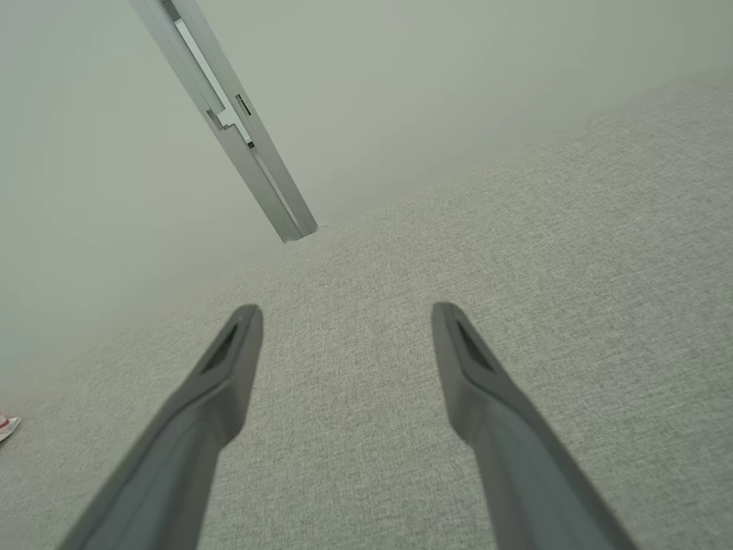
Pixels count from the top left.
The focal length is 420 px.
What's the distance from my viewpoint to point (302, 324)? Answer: 322 millimetres
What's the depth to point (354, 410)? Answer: 239 millimetres
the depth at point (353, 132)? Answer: 701 millimetres
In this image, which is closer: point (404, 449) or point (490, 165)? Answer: Point (404, 449)
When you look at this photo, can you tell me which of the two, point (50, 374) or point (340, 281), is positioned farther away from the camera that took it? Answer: Point (50, 374)
